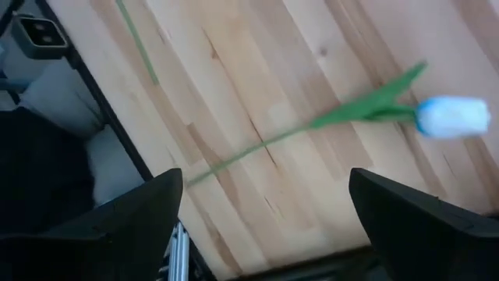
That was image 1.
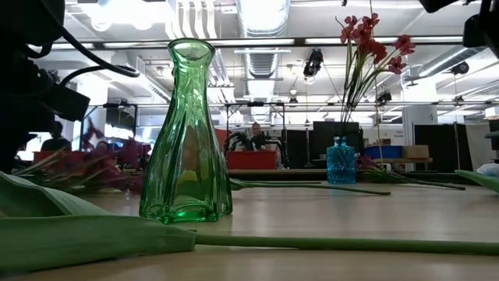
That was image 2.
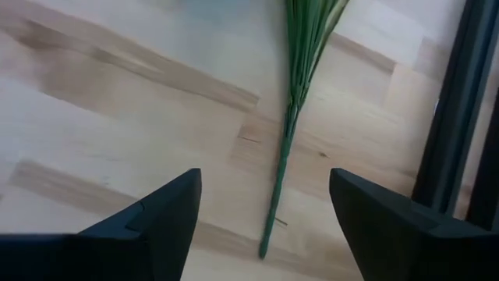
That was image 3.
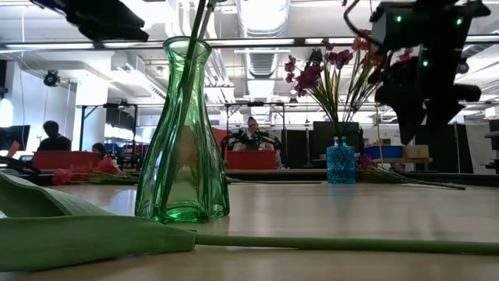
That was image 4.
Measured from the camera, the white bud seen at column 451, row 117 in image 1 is 19.1 cm away.
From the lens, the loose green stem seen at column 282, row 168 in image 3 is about 18.8 cm away.
